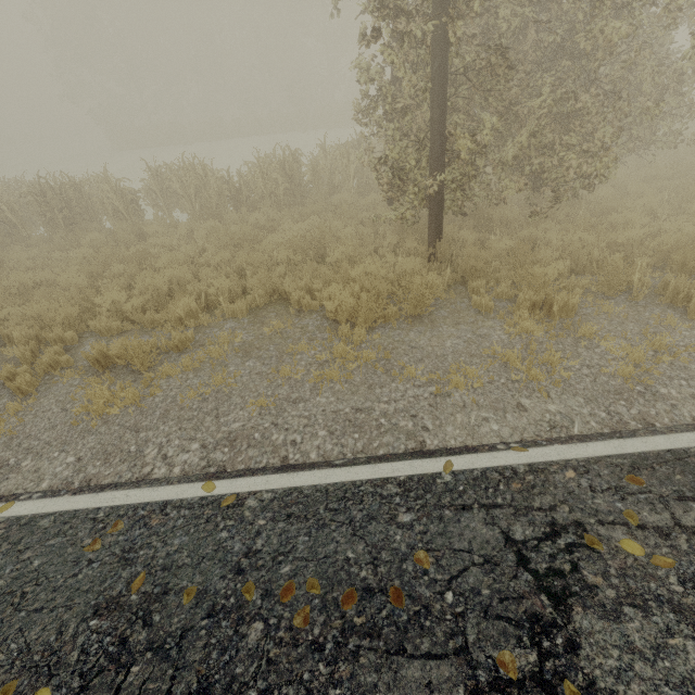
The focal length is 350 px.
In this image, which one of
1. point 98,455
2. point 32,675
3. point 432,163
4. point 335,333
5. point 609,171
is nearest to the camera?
point 32,675

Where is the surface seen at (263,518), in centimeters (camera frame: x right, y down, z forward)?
(-76, 154, 314)

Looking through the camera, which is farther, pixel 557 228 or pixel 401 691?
pixel 557 228

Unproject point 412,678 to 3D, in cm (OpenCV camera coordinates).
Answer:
(40, 207, 217)

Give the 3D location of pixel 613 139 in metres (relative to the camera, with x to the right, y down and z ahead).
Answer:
(4.83, -3.78, 6.32)

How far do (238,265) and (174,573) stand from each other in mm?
6290

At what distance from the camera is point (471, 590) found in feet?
8.25

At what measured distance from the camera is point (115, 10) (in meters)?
32.7

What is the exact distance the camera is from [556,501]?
117 inches

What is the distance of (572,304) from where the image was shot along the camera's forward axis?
5.08m

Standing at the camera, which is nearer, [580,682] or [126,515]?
[580,682]

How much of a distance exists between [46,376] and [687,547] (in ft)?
26.1

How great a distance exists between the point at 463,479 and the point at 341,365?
7.54ft

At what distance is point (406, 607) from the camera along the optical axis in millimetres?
2473

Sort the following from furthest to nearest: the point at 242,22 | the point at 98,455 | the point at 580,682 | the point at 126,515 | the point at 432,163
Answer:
the point at 242,22
the point at 432,163
the point at 98,455
the point at 126,515
the point at 580,682

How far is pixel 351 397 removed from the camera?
14.6ft

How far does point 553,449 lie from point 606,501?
587mm

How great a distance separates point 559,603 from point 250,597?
7.25 ft

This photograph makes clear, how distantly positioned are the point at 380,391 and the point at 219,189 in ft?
30.6

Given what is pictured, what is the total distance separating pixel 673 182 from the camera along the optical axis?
872 cm

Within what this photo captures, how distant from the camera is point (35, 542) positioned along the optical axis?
319cm

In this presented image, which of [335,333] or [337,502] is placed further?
[335,333]
